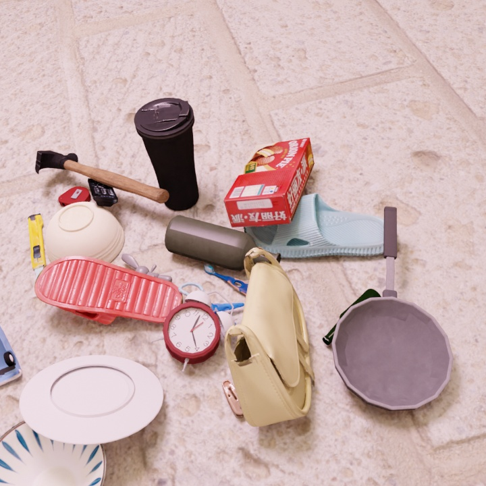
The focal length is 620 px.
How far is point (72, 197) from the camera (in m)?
1.250
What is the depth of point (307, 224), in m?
1.078
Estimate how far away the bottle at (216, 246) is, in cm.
110.0
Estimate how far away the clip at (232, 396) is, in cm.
93.5
